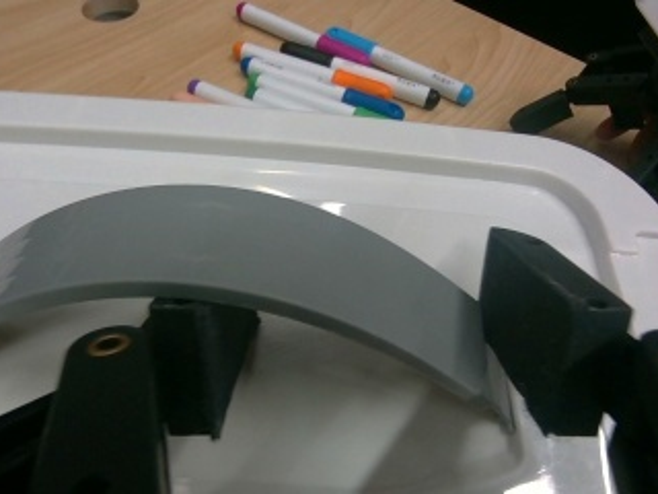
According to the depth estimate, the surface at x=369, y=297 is 76 mm from the camera.
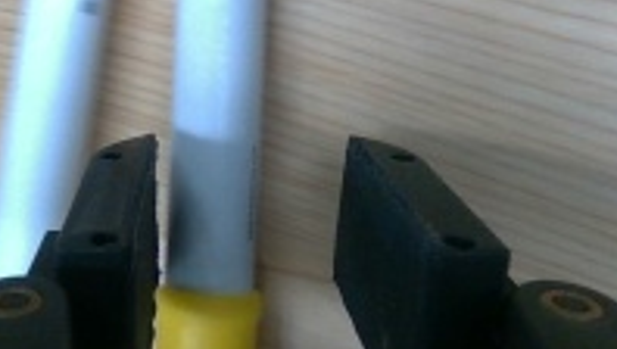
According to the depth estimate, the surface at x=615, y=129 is 112 mm from the camera.
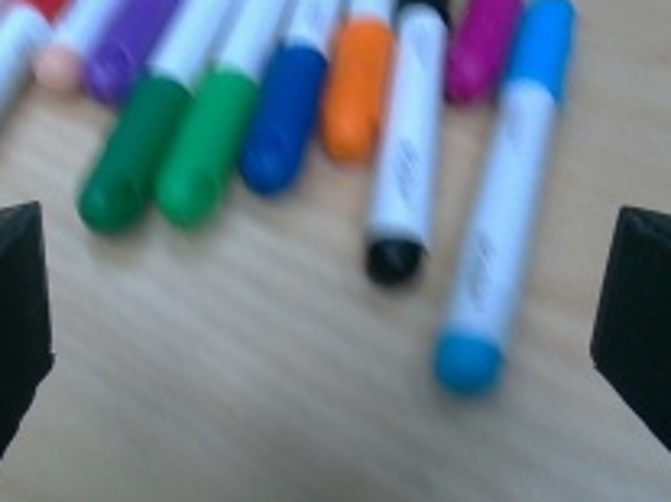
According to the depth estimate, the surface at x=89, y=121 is 191 mm from the camera.
